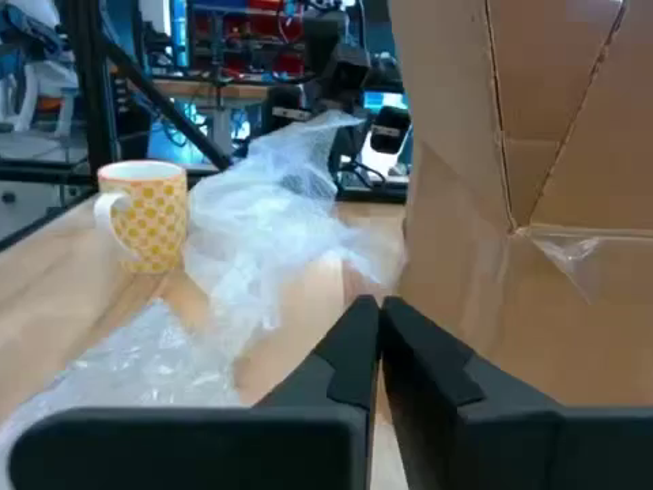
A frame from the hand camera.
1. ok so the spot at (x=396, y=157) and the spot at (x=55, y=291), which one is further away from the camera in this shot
The spot at (x=396, y=157), by depth.
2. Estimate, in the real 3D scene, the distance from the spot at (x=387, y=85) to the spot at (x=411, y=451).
55.9 cm
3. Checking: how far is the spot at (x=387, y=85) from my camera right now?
About 57.5 cm from the camera.
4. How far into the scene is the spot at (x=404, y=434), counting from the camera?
Around 8.1 cm.
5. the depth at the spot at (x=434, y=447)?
It's roughly 6.4 cm from the lens.
